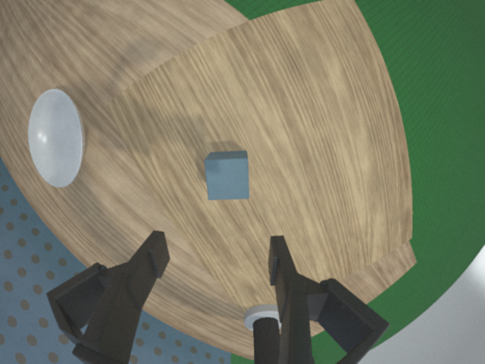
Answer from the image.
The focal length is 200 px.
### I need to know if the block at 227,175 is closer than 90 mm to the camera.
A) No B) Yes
A

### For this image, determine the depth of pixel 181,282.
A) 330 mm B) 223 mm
A

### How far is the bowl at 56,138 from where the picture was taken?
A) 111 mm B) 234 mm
B

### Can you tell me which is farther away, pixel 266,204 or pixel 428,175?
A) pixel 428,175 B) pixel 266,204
A

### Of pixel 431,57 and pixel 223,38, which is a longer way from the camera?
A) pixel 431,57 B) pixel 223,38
A

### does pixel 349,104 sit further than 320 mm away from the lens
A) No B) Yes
A

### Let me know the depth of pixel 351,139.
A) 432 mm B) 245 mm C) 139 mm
B

